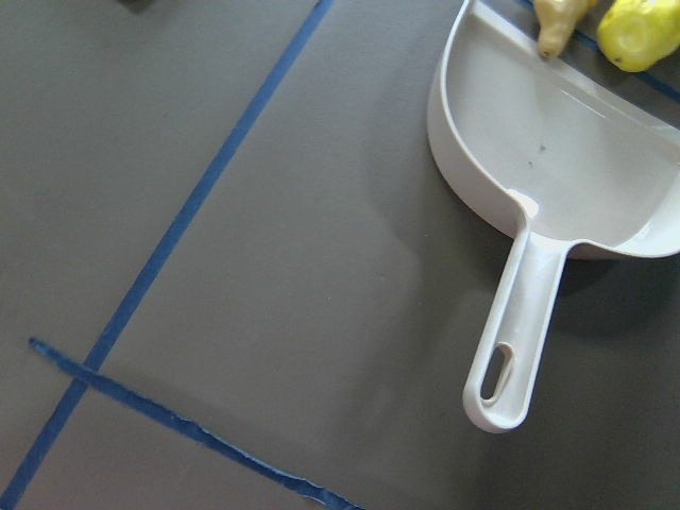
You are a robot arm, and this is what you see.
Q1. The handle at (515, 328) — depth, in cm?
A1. Approx. 27.6 cm.

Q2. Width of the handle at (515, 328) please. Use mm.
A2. Approx. 30 mm.

